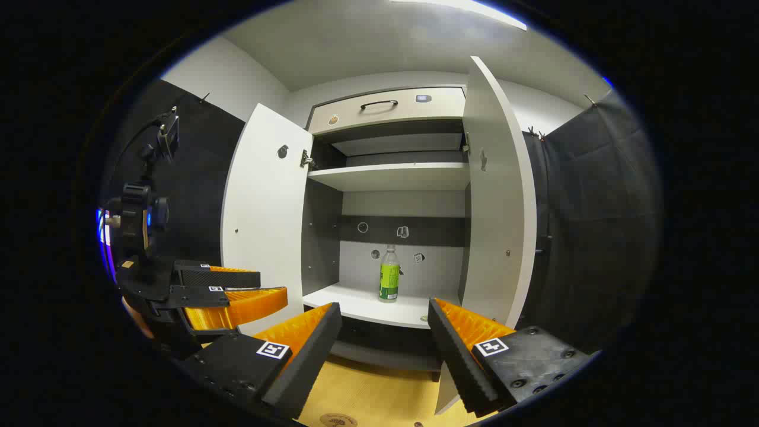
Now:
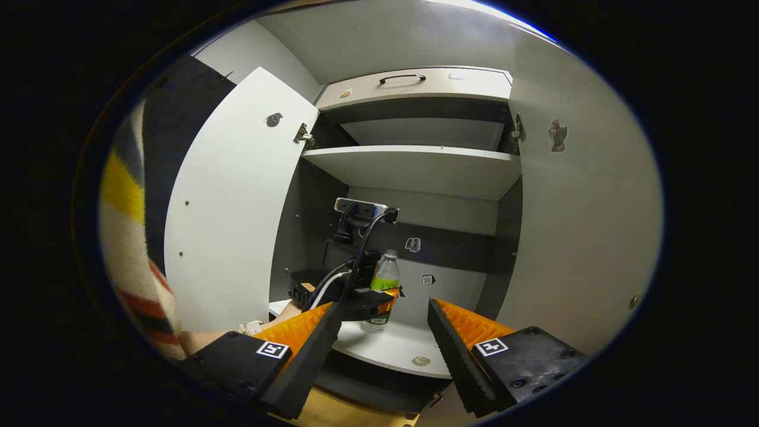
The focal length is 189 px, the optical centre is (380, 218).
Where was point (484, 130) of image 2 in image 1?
[449, 137]
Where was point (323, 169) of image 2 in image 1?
[323, 183]
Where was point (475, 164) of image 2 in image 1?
[440, 172]
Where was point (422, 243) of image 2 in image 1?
[409, 230]
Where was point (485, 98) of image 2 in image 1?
[446, 118]
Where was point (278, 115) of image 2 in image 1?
[285, 147]
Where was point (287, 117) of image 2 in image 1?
[292, 147]
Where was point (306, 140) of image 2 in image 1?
[308, 163]
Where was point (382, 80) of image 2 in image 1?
[362, 107]
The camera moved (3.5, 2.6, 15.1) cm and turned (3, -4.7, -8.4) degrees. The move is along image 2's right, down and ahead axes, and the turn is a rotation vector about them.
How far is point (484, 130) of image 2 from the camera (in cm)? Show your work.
Same point in image 1: (449, 137)
Lens distortion: too large to triangulate
Depth by eye ≈ 40.2 cm
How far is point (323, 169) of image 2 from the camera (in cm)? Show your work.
Same point in image 1: (323, 183)
Lens distortion: too large to triangulate
Depth by eye ≈ 50.2 cm
